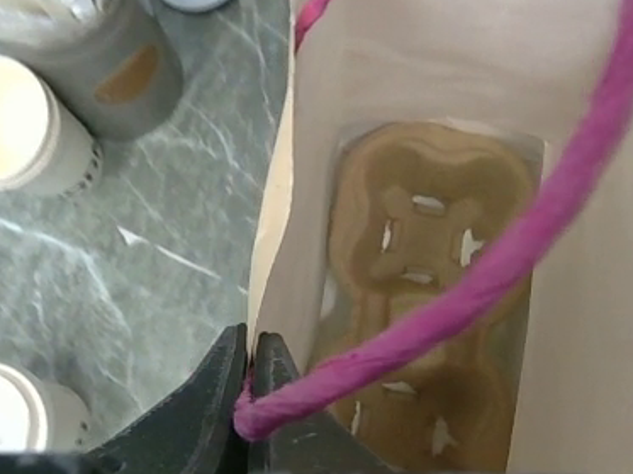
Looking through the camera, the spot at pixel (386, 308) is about 35.1 centimeters away.
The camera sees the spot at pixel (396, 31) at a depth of 29.4 centimeters.
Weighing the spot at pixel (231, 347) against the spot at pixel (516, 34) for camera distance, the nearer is the spot at pixel (231, 347).
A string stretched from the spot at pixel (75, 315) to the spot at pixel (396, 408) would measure 30.0 centimeters.
